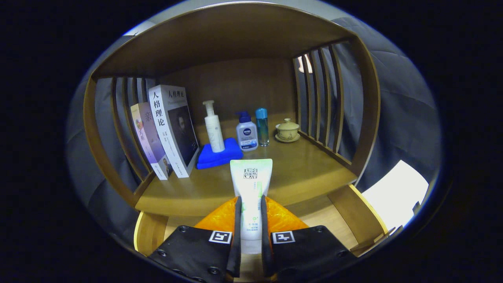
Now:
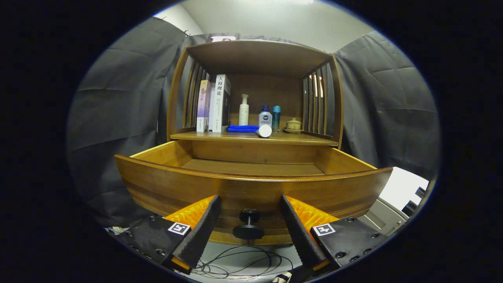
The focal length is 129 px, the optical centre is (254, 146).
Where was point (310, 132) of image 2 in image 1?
[313, 139]
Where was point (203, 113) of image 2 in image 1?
[154, 157]
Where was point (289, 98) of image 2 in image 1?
[275, 88]
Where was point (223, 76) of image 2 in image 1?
[158, 89]
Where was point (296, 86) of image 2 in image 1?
[283, 69]
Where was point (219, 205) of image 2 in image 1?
out of view
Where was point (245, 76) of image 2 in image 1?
[202, 65]
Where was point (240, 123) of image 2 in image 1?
[213, 146]
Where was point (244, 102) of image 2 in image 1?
[210, 113]
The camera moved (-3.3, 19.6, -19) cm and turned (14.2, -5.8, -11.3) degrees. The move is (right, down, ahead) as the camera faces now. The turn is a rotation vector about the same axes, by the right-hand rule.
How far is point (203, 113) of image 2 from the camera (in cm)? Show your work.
Match in image 1: (154, 157)
Lens distortion: too large to triangulate
Estimated depth ~ 45.4 cm
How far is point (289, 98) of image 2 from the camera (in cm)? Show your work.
Match in image 1: (275, 88)
Lens distortion: too large to triangulate
Estimated depth ~ 65.8 cm
